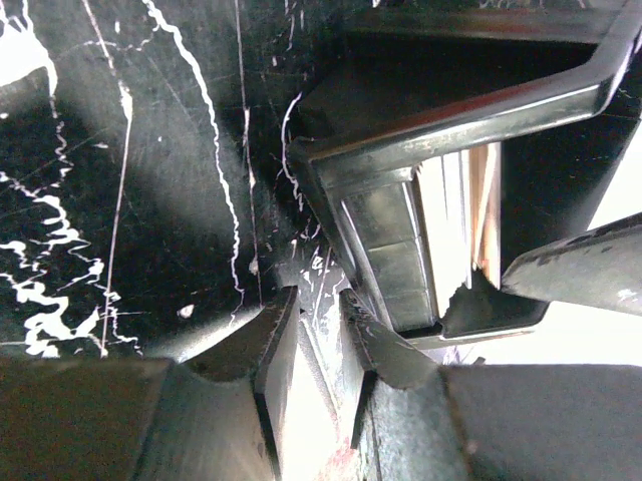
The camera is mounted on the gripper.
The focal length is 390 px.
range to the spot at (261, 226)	5 inches.
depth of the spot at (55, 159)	3 inches.
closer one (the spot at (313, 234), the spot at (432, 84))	The spot at (432, 84).
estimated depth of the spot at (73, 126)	3 inches.
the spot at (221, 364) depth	3 inches.
